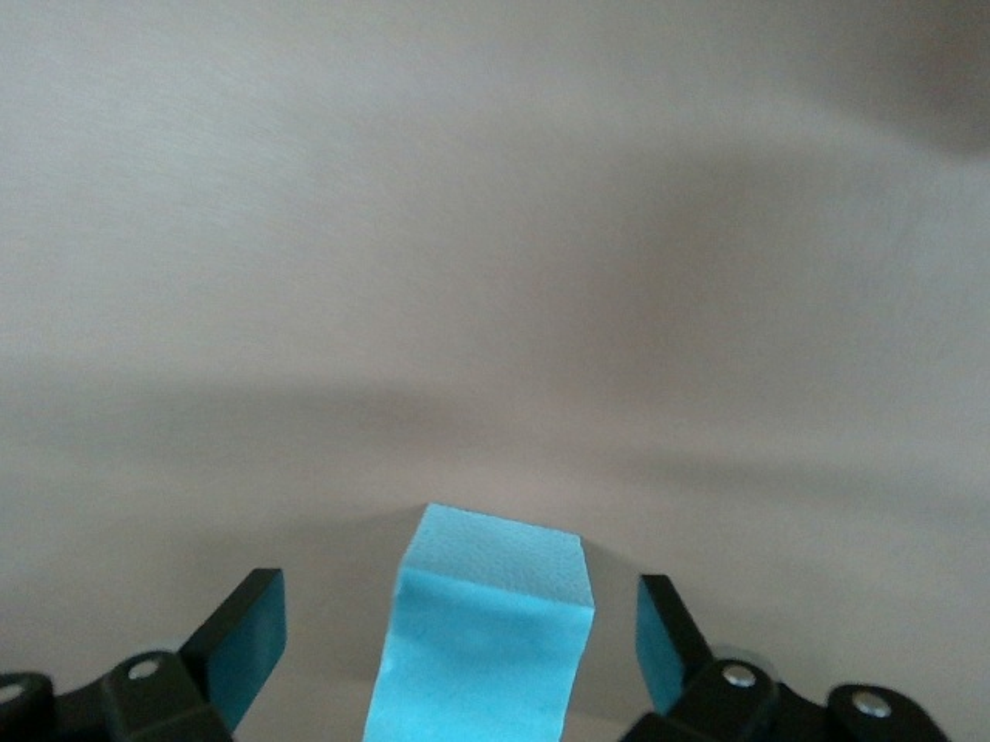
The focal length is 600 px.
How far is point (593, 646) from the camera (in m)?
0.228
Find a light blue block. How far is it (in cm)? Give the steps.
Location: (492, 609)
Endpoints: (391, 620), (579, 661)
Size in the image = √((579 - 391)² + (661 - 620)²) = 192 px
Real size ≈ 5.5 cm
Depth = focal length · real size / size in the image = 600 · 5.5 / 192 = 17.2 cm
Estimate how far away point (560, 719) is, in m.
0.174
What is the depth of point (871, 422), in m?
0.212
